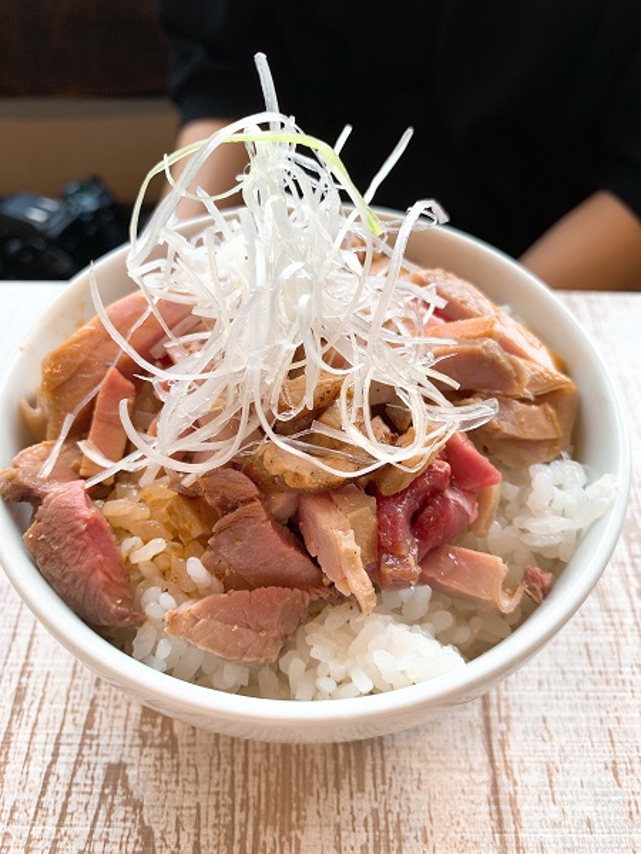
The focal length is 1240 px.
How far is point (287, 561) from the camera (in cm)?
26.4
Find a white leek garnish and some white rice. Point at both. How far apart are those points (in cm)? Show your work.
White leek garnish: at (285, 308), depth ≈ 27.4 cm
White rice: at (341, 628), depth ≈ 27.0 cm
Offset in the image plane ≈ 7.1 cm
Depth offset = 27.4 - 27.0 = 0.4 cm
Distance = √(offset in the image plane² + depth offset²) = √(7.1² + 0.4²) = 7.1 cm
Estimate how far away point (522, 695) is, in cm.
28.9
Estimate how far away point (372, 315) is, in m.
0.28
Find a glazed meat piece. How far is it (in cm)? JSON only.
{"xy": [97, 359], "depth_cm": 29.1}
